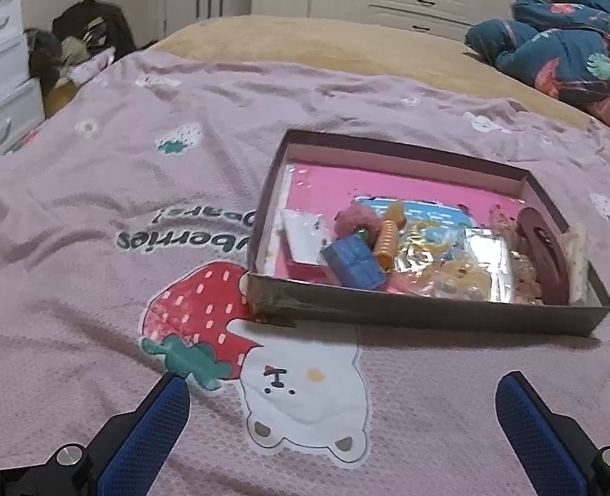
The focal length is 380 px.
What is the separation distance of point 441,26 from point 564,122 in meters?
1.969

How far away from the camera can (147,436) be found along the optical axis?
0.081 meters

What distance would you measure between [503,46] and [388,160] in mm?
1148

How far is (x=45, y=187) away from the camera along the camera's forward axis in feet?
1.120

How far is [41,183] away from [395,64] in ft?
2.818

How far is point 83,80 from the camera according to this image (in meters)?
1.297

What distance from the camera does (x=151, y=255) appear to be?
0.298 metres

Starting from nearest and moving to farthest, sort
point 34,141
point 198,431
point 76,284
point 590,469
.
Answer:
point 590,469 → point 198,431 → point 76,284 → point 34,141

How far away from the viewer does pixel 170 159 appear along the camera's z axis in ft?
1.296

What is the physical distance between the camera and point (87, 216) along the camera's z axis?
1.048 ft

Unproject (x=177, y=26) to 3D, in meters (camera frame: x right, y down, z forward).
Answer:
(-1.167, -1.974, 2.808)

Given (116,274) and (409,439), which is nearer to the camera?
(409,439)

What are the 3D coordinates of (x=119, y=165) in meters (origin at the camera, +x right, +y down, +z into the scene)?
(-0.207, -0.093, 0.378)

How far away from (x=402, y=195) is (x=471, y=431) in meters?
0.256

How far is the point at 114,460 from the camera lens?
65 millimetres

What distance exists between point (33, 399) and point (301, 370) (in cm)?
18.3

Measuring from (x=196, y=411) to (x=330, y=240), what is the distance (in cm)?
16.9

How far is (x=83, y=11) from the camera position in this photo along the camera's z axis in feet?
5.114

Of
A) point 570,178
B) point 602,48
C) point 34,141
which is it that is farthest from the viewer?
point 602,48

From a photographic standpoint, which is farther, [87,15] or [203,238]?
[87,15]

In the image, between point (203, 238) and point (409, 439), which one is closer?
point (409, 439)

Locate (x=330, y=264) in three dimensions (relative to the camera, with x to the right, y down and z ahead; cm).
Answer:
(1.8, 1.2, 27.1)

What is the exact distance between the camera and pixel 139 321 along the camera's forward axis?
241 millimetres
